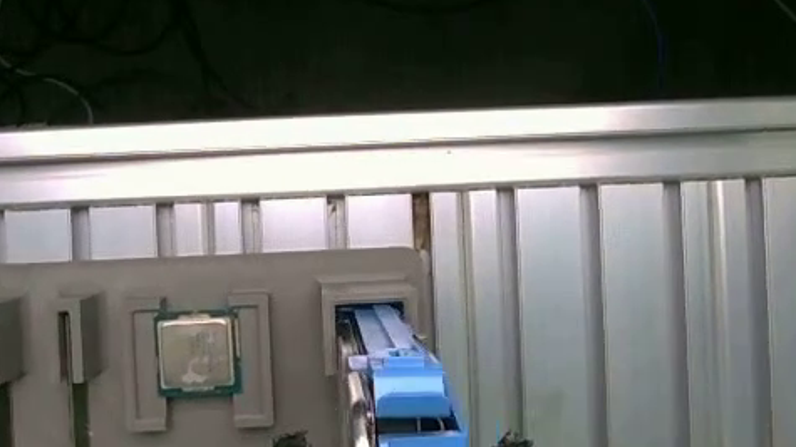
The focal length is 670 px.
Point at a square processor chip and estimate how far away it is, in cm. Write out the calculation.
Pixel: (196, 354)
Endpoints: (156, 355), (238, 351)
Size in the image = sqrt((238 - 156)^2 + (355 - 351)^2) = 82 px
Actual size ≈ 3.6 cm
Depth = focal length * actual size / size in the image = 670 * 3.6 / 82 = 29.4 cm
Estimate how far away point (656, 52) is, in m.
1.145
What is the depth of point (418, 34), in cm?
113.9
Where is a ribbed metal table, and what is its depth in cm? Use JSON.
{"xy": [671, 297], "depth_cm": 31.4}
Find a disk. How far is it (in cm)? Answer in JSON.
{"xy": [413, 437], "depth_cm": 15.2}
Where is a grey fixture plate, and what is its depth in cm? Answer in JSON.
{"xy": [284, 277], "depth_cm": 30.3}
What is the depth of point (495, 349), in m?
0.313
